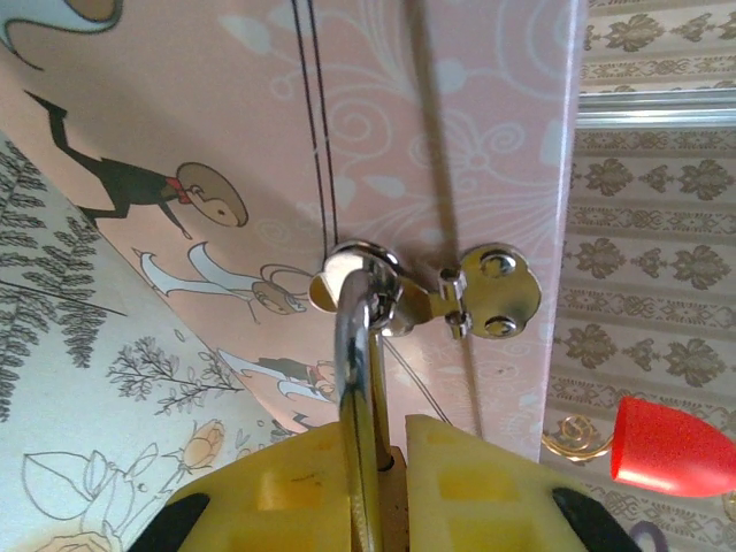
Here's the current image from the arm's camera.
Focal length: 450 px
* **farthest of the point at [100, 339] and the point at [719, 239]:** point at [719, 239]
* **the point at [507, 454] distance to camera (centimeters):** 7
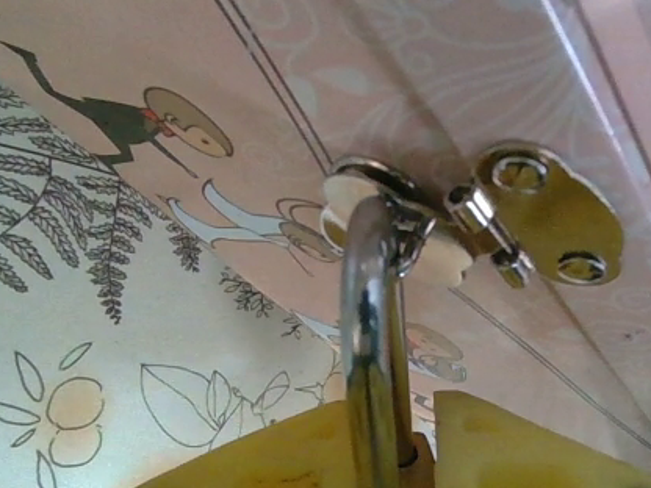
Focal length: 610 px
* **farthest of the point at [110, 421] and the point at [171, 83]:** point at [110, 421]
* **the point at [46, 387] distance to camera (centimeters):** 12
